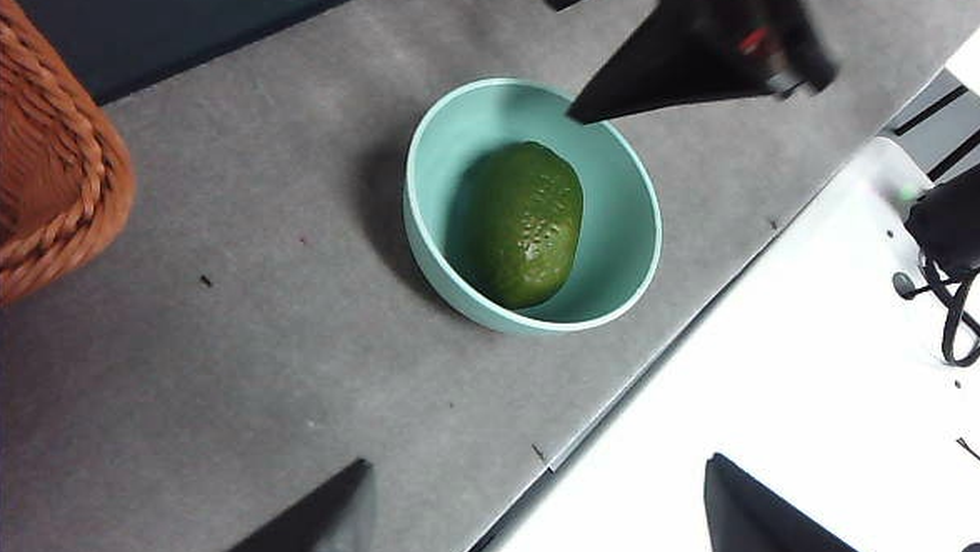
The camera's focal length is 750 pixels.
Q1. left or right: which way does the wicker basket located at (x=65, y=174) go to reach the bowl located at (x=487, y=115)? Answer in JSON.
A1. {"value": "right"}

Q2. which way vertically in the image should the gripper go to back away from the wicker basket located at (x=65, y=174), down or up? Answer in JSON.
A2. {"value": "down"}

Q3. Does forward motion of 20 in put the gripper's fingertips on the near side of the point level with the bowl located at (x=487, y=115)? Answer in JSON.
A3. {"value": false}

